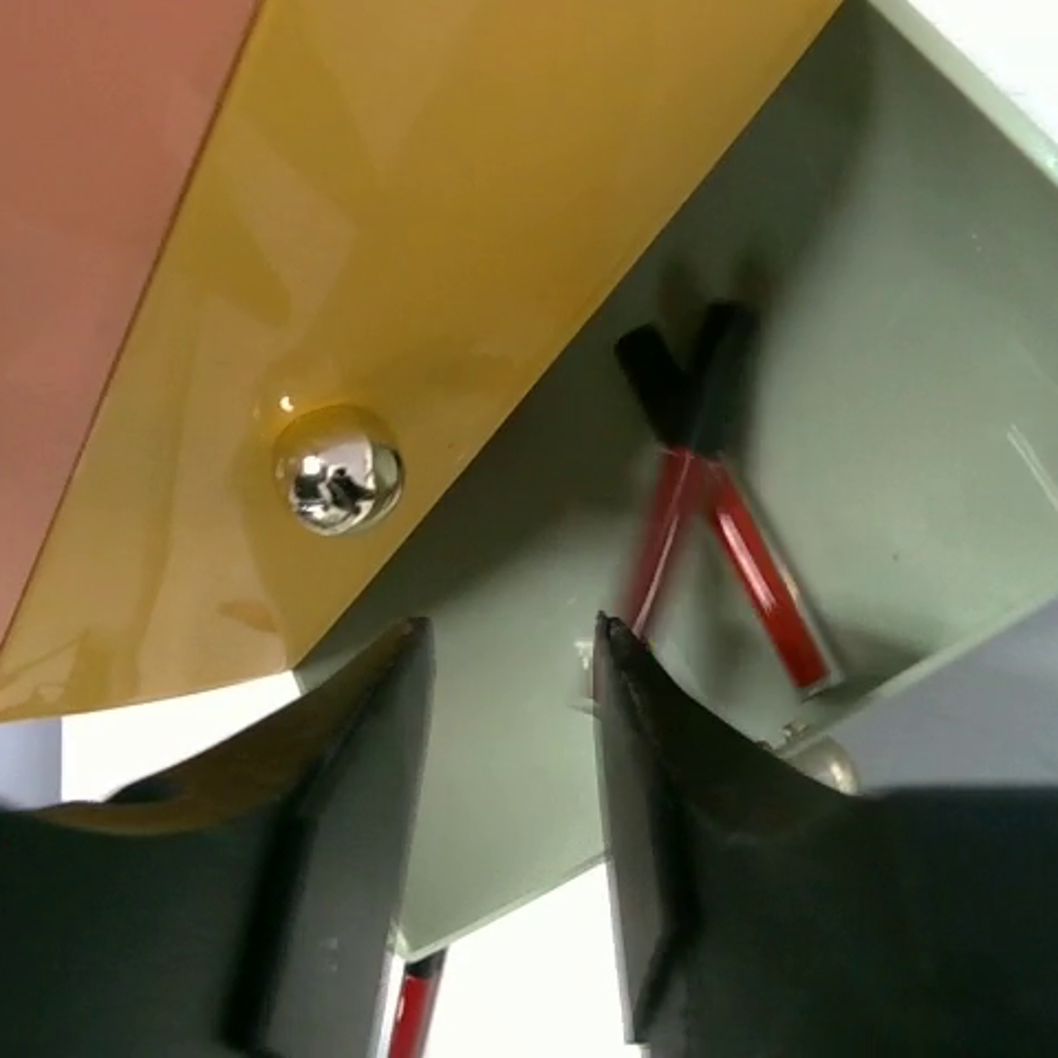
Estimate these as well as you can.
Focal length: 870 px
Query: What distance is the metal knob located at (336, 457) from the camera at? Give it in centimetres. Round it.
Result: 15 centimetres
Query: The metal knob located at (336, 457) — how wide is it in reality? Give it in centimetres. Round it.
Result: 2 centimetres
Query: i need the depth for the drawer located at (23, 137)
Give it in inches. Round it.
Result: 3 inches
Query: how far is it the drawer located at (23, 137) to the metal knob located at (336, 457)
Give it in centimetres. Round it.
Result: 7 centimetres
